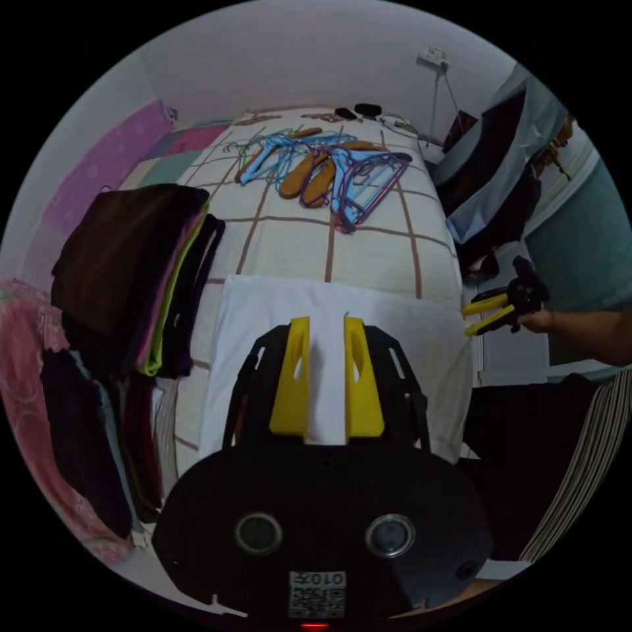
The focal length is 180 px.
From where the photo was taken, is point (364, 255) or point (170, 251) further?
point (364, 255)

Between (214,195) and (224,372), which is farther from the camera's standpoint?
(214,195)

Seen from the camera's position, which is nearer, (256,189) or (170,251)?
(170,251)

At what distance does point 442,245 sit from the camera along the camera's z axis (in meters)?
0.371

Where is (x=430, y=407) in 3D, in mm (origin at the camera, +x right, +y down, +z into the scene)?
(209, 160, 292)

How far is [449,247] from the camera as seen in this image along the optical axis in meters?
0.373

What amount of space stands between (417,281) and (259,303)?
0.316 m

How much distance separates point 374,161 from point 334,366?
1.987 feet

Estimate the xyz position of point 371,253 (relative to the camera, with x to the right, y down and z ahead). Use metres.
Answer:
(0.108, -0.144, 0.358)

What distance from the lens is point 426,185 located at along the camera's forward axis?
430mm

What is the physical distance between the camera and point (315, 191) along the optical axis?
0.383 m

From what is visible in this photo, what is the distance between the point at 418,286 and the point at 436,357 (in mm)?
145

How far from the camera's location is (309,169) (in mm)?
400

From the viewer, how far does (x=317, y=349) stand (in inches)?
12.18

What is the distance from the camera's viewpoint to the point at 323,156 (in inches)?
16.00

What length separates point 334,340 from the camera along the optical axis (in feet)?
1.032

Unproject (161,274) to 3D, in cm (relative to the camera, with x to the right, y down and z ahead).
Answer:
(-27.1, -8.4, 24.2)

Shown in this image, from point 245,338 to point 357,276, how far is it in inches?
9.30

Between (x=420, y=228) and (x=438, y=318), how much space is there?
0.750 feet

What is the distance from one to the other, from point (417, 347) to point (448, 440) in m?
0.210

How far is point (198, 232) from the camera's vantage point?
1.018 ft
